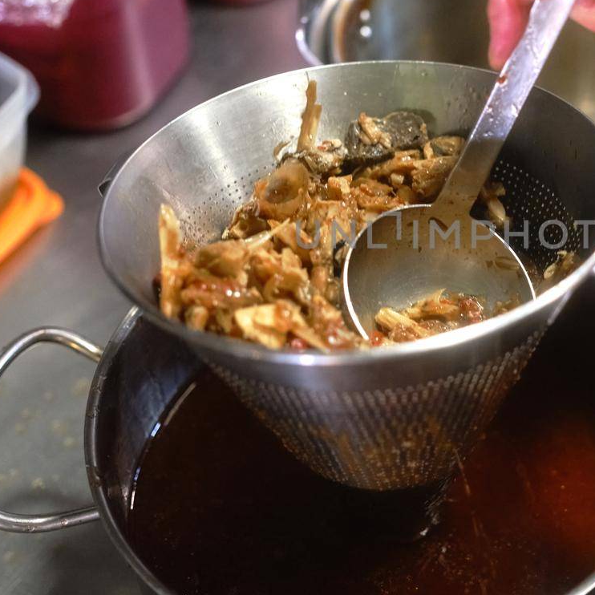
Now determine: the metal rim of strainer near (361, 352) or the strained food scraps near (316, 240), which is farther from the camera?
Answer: strained food scraps
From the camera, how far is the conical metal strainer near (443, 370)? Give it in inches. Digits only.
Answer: 24.4
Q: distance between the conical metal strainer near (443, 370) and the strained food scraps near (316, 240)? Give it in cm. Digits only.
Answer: 11.1
